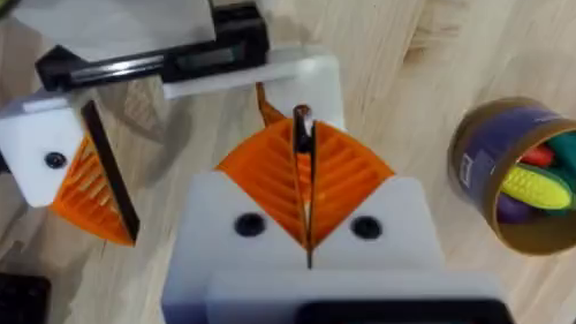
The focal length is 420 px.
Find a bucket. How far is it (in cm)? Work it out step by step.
Location: (512, 123)
Edges: (504, 242), (560, 116)
Size in the image = sqrt((560 - 504)^2 + (242 - 116)^2) = 138 px
Physical size ≈ 13.6 cm
Distance from the camera = focal length * physical size / size in the image = 420 * 13.6 / 138 = 41.4 cm
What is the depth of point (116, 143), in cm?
40.4
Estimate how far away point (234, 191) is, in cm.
15.4
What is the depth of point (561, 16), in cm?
43.3
